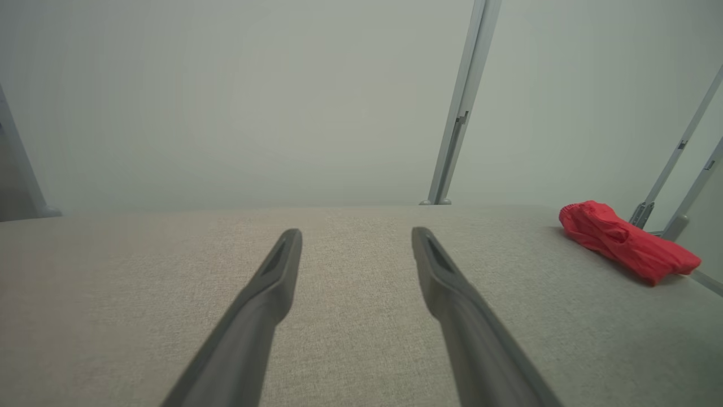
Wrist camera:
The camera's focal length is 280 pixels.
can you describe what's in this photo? a two-fingered gripper reaches over a plain beige surface with a crumpled red cloth off to one side, pale panels behind it and metal posts along the edge.
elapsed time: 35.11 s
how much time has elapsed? 35.11 seconds have elapsed.
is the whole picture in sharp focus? no, the gripper fingers up close look blurry while the surface further off is clearer.
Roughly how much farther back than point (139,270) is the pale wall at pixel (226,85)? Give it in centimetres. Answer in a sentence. That's about 30.6 cm.
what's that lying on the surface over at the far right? a crumpled red cloth
